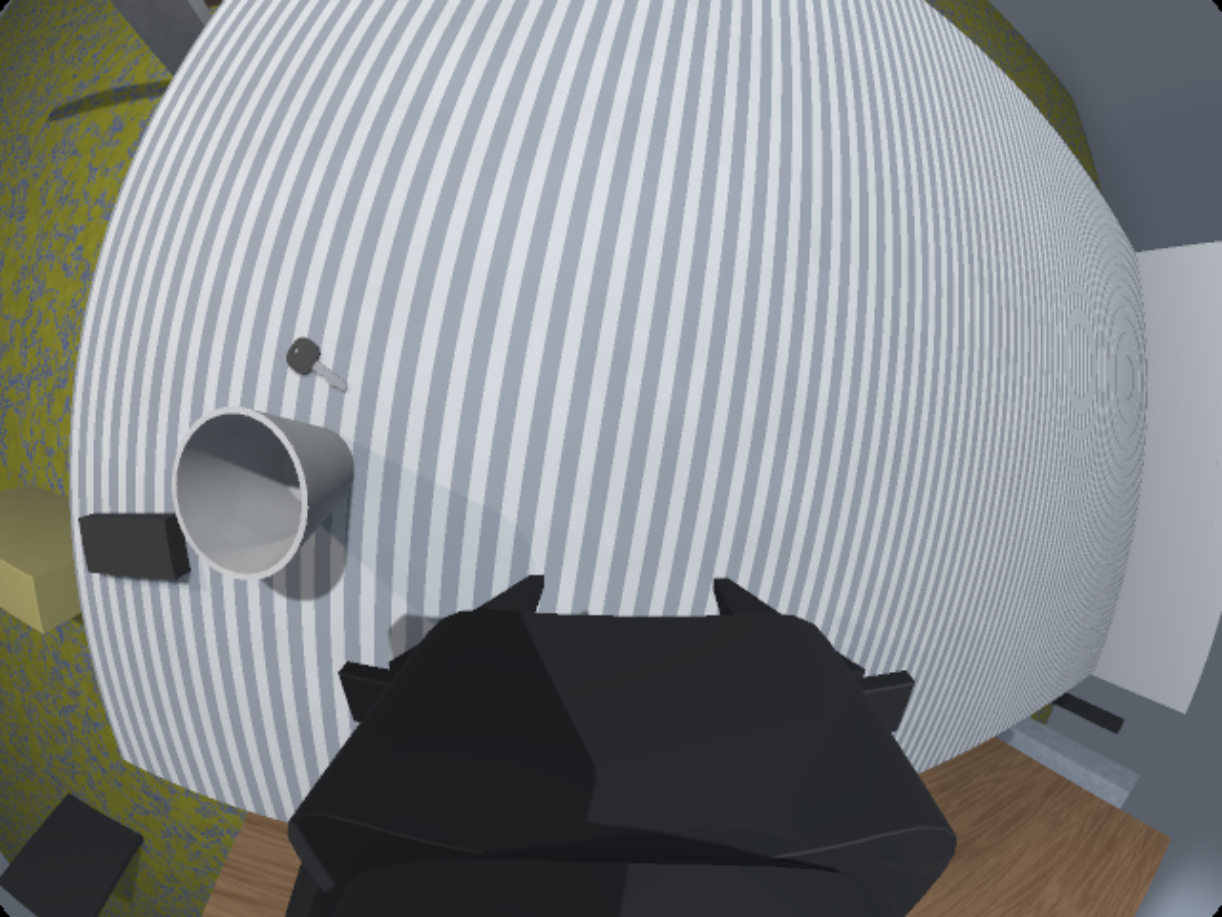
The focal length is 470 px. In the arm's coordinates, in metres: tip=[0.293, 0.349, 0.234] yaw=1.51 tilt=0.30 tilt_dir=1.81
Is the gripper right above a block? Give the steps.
Block: pixel (134, 545)
Where the gripper would land: (565, 505)
Error right in the picture ≈ -0.328 m
Error up in the picture ≈ -0.026 m
Picture right, in the arm's axes = (cos(yaw), sin(yaw)) = (cos(1.51), sin(1.51)) = (0.061, 0.998)
Picture up, in the arm's axes = (-sin(yaw), cos(yaw)) = (-0.998, 0.061)
Move = error right × picture right + error up × picture up = -0.328 × (0.061, 0.998) + (-0.026) × (-0.998, 0.061) = (0.006, -0.329) m
Goal = tip + move = (0.293, 0.349) + (0.006, -0.329) = (0.299, 0.020) m
Distance to move = √(0.006² + (-0.329)²) = 0.329 m
Lined up (within 0.02 m)? 0.329 ≥ 0.02, so no
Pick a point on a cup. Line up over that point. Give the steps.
Cup: pixel (256, 488)
Where the gripper would land: (565, 505)
Error right in the picture ≈ -0.194 m
Error up in the picture ≈ 0.019 m
Picture right, in the arm's axes = (cos(yaw), sin(yaw)) = (cos(1.51), sin(1.51)) = (0.061, 0.998)
Picture up, in the arm's axes = (-sin(yaw), cos(yaw)) = (-0.998, 0.061)
Move = error right × picture right + error up × picture up = -0.194 × (0.061, 0.998) + 0.019 × (-0.998, 0.061) = (-0.031, -0.192) m
Goal = tip + move = (0.293, 0.349) + (-0.031, -0.192) = (0.262, 0.157) m
Distance to move = √((-0.031)² + (-0.192)²) = 0.194 m
Lined up before moving (within 0.02 m)? 0.194 ≥ 0.02, so no
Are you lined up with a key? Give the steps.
Key: pixel (312, 362)
Where the gripper would land: (565, 505)
Error right in the picture ≈ -0.169 m
Error up in the picture ≈ 0.096 m
Picture right, in the arm's axes = (cos(yaw), sin(yaw)) = (cos(1.51), sin(1.51)) = (0.061, 0.998)
Picture up, in the arm's axes = (-sin(yaw), cos(yaw)) = (-0.998, 0.061)
Move = error right × picture right + error up × picture up = -0.169 × (0.061, 0.998) + 0.096 × (-0.998, 0.061) = (-0.106, -0.163) m
Goal = tip + move = (0.293, 0.349) + (-0.106, -0.163) = (0.187, 0.186) m
Distance to move = √((-0.106)² + (-0.163)²) = 0.194 m
Lined up (within 0.02 m)? 0.194 ≥ 0.02, so no
